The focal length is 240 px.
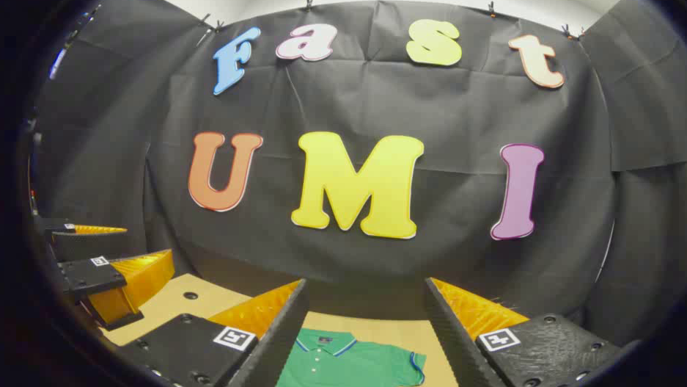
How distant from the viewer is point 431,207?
23.53 inches

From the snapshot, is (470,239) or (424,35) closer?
(470,239)

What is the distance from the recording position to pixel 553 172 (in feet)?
1.682

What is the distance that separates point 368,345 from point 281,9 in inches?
61.20

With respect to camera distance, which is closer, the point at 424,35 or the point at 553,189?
the point at 553,189

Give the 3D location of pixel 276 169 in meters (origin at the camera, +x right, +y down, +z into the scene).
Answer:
(-0.203, -0.080, 0.689)

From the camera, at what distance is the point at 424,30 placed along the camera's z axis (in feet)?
2.113

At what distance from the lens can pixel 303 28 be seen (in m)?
0.721

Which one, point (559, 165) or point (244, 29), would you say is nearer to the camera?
point (559, 165)

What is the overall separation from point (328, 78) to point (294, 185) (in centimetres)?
40.7

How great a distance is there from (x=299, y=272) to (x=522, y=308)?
2.518 ft

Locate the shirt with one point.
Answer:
(338, 377)

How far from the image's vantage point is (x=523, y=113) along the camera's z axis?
1.802ft

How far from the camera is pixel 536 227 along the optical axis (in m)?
0.528

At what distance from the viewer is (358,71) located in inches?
26.65

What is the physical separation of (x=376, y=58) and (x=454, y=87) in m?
0.288

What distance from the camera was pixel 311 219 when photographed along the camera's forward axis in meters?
0.658

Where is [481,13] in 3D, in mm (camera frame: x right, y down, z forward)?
(576, -888, 587)
